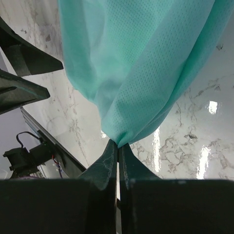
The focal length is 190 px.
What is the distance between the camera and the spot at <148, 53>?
0.120 meters
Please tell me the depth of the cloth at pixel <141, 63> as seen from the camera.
0.122 meters
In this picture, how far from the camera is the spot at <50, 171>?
0.835 meters
